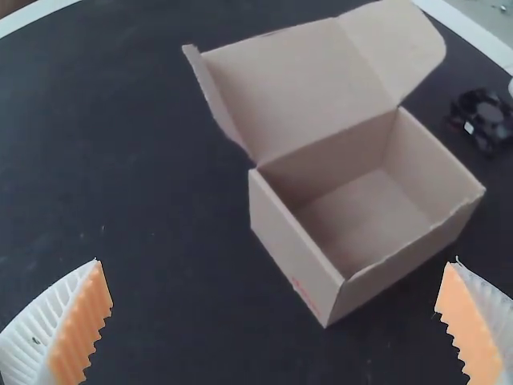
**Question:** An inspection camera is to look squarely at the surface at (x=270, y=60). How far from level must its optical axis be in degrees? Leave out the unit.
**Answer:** 69

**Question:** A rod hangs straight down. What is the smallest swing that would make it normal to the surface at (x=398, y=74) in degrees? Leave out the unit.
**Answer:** 62

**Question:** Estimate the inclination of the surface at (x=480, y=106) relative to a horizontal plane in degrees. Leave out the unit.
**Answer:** 5

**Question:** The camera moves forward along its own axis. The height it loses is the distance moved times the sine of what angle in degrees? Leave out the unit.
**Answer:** 52

